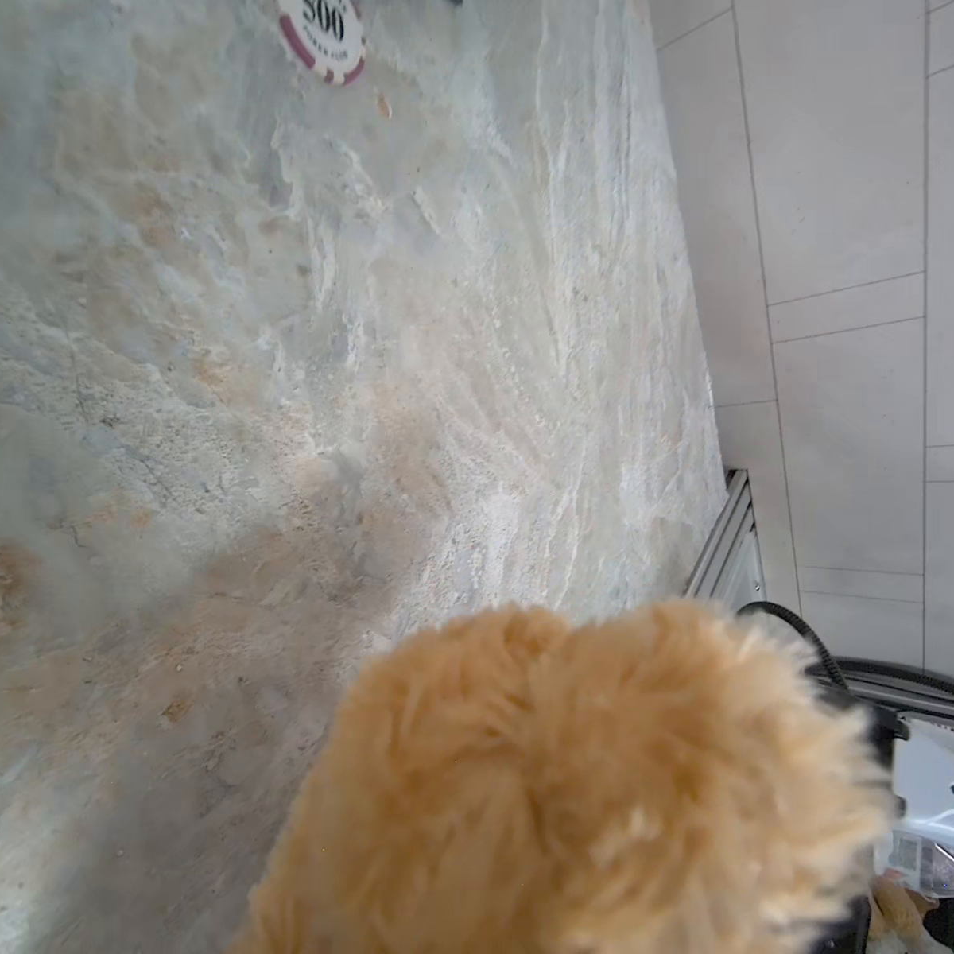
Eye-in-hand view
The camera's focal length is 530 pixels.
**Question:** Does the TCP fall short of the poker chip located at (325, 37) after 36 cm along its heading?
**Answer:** Nope.

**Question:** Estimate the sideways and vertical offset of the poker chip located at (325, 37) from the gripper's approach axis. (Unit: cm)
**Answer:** To line the gripper up with the poker chip located at (325, 37) in its own frame, it should move 4.9 cm to the left and 14.9 cm up.

